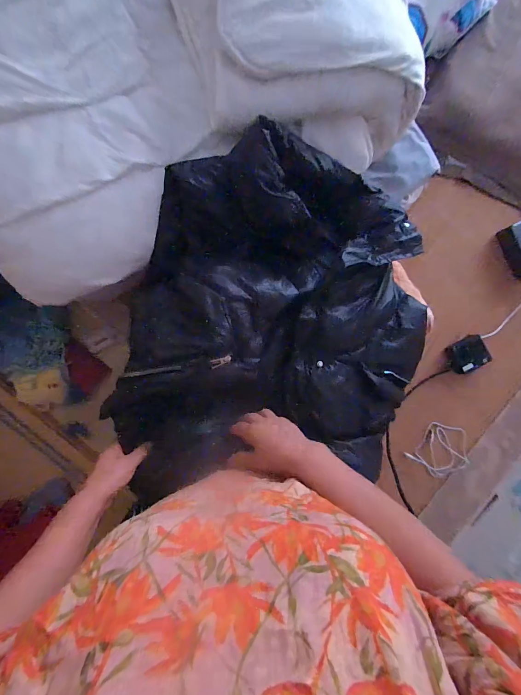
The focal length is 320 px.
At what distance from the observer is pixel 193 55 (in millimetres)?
469

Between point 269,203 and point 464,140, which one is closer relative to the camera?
point 269,203

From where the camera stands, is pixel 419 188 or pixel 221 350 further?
pixel 419 188

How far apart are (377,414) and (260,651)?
0.450 metres

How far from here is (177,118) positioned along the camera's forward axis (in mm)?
498

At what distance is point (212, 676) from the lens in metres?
0.178

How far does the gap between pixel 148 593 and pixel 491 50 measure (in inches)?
44.47

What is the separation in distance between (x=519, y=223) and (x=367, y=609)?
2.843 feet

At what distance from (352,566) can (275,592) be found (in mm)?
59

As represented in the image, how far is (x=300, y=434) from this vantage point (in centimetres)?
45.9

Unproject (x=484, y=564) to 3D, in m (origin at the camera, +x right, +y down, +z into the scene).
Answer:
(0.831, 0.805, 1.187)

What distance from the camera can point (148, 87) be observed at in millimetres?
488

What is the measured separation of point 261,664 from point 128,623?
0.271ft

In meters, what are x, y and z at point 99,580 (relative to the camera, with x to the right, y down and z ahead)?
(-0.114, 0.165, 0.227)

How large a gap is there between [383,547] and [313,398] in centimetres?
30.1

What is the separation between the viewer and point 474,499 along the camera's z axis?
29.45 inches

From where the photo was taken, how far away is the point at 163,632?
0.192m

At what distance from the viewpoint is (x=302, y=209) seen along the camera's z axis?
52.2cm

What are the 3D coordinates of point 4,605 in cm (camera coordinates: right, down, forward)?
(-25.4, 25.5, 31.7)

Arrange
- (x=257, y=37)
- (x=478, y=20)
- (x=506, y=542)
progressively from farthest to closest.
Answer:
(x=506, y=542), (x=478, y=20), (x=257, y=37)

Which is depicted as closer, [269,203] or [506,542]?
[269,203]

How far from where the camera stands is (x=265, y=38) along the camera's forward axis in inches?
18.28

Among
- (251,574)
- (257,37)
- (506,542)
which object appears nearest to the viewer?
(251,574)
